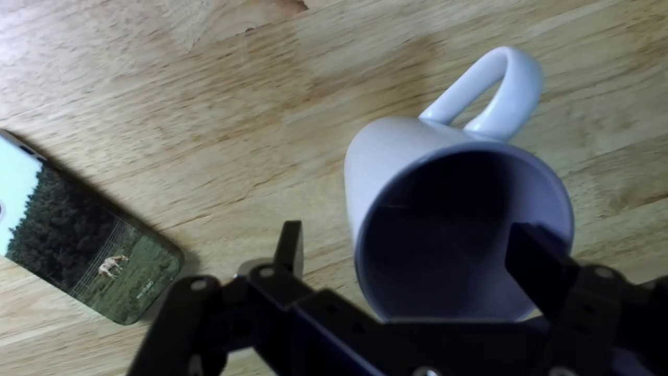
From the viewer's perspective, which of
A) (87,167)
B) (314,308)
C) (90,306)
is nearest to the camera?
(314,308)

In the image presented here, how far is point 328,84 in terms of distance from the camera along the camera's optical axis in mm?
245

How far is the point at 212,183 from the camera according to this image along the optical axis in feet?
0.85

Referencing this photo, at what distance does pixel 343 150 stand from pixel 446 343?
0.598ft

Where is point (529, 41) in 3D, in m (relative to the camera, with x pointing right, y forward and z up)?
(0.123, 0.244, 0.095)

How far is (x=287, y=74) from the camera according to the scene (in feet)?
0.79

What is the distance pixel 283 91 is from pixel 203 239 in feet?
0.39

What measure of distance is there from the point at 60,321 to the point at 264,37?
25.7cm

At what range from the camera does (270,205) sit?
0.880ft

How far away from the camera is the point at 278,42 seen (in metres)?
0.23

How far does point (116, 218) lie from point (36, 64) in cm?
10.3

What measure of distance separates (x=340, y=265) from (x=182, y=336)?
0.20 metres

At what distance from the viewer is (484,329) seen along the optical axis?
0.09 meters

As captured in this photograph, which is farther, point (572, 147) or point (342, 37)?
point (572, 147)

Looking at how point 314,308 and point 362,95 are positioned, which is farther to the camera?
point 362,95

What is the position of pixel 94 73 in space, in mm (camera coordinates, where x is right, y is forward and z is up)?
(-148, 234, 71)

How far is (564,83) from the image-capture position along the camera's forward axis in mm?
254

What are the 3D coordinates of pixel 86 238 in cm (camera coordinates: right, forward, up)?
(-16.8, 25.8, -3.2)

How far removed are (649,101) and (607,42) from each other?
0.06 meters

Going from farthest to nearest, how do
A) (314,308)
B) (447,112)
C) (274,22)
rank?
(274,22)
(447,112)
(314,308)

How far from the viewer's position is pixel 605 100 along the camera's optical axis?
0.26 metres

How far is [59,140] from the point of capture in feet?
0.81

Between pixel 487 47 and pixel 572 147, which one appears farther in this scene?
pixel 572 147
